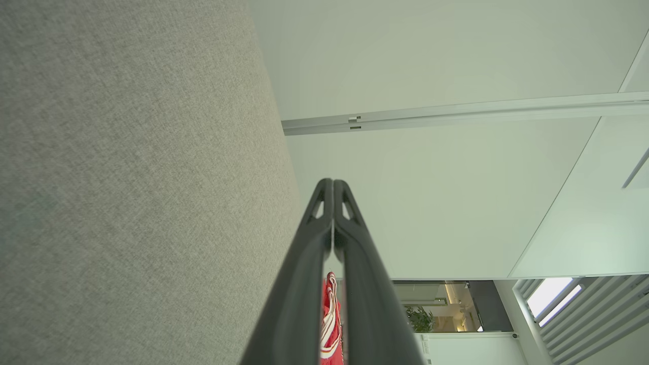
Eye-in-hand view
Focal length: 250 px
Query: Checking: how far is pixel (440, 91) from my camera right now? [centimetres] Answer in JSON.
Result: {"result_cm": 68.5}
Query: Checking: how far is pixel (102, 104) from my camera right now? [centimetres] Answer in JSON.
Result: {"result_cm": 12.2}
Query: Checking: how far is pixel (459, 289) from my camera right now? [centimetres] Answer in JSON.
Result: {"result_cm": 339.2}
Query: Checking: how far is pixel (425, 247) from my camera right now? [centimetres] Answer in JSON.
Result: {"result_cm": 117.4}
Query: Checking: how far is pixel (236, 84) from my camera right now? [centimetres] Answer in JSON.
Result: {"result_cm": 25.8}
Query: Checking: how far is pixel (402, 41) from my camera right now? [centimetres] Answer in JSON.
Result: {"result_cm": 61.0}
